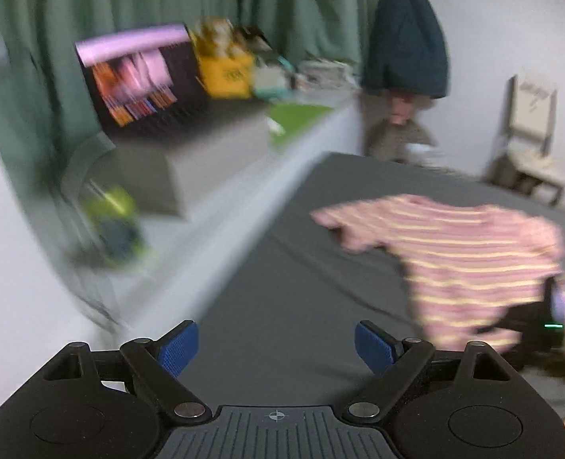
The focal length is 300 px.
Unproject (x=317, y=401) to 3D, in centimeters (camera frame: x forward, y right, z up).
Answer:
(37.3, 5.2, -24.9)

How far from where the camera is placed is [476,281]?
1.756ft

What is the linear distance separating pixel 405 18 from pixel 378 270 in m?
1.581

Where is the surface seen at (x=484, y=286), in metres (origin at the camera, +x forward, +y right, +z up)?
(0.520, 0.440, -0.116)

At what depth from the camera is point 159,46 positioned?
0.486 meters

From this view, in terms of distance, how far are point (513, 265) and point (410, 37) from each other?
4.802 feet

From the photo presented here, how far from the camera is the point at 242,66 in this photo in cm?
104.2

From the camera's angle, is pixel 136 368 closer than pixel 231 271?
Yes

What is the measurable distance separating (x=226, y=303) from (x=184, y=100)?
0.439 m

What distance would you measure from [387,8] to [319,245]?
158.7cm

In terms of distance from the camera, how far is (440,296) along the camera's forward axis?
0.514 meters

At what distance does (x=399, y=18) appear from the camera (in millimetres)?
1277

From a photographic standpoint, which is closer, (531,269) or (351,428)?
(351,428)

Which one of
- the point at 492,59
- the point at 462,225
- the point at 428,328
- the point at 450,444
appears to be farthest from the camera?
the point at 492,59

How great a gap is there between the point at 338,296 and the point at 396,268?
0.496 feet

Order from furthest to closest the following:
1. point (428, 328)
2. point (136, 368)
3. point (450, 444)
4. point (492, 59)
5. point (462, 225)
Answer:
point (492, 59) → point (462, 225) → point (428, 328) → point (136, 368) → point (450, 444)

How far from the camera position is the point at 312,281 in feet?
1.859

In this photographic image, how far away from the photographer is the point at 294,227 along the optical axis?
2.322 ft

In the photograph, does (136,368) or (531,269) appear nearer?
(136,368)

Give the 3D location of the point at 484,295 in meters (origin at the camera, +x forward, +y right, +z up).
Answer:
(0.501, 0.425, -0.132)

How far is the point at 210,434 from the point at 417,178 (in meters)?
0.997

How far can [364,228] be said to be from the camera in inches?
27.38

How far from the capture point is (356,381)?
0.395 m
